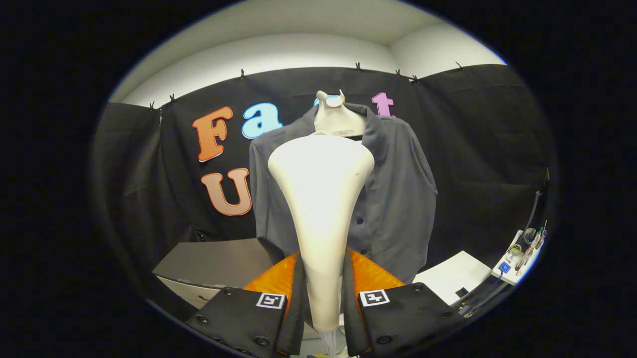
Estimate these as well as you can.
Q: I'd like to know how much farther the surface at column 386, row 85 is than the surface at column 305, row 183 from where the camera is.
A: About 85.9 centimetres
Q: Give me the range from the camera to the surface at column 398, row 81.
A: About 99.3 centimetres
Q: What depth does the camera see the surface at column 367, row 70 at?
A: About 93.9 centimetres
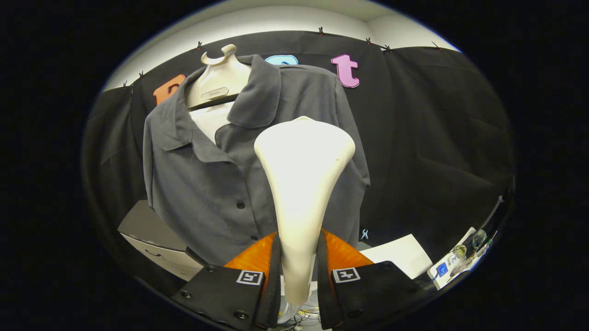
Q: I'd like to know how much farther the surface at column 411, row 191 is than the surface at column 332, row 214 from where the camera is.
A: About 58.3 centimetres
Q: Give me the range from the camera to the surface at column 380, row 211.
A: About 110.8 centimetres
Q: What depth does the camera see the surface at column 356, row 83 at?
A: About 78.5 centimetres
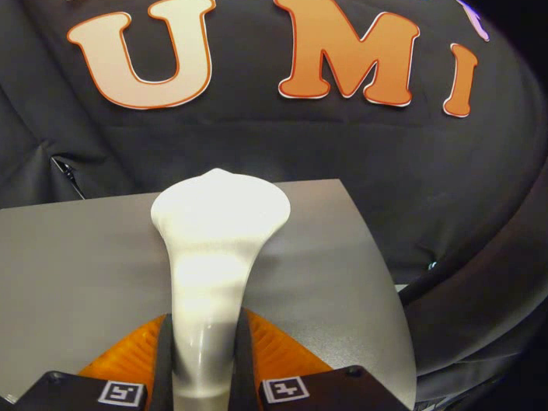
Q: I'd like to know how much farther the surface at column 109, row 68 is than the surface at column 89, row 329 from where the camera is.
A: About 30.4 centimetres
Q: Give me the range from the camera to the surface at column 17, row 260.
A: About 16.0 centimetres
Q: What depth does the camera see the surface at column 234, row 67 at?
A: About 48.9 centimetres
